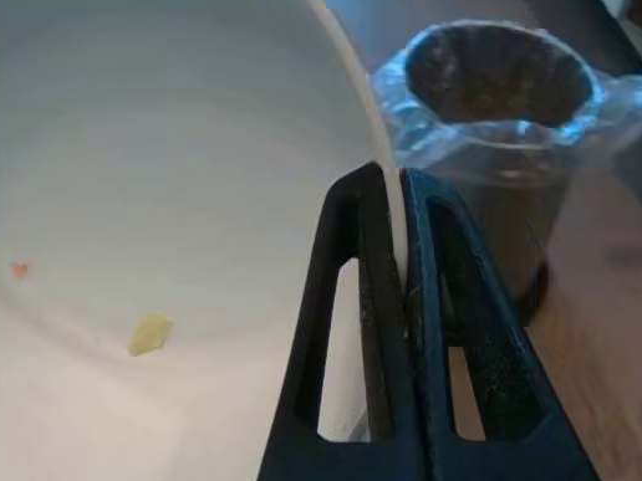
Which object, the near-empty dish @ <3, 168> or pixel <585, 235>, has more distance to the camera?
pixel <585, 235>
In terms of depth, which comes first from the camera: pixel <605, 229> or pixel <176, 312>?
pixel <176, 312>
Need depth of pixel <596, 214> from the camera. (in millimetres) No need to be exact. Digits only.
1093
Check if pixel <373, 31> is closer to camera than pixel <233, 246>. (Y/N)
N
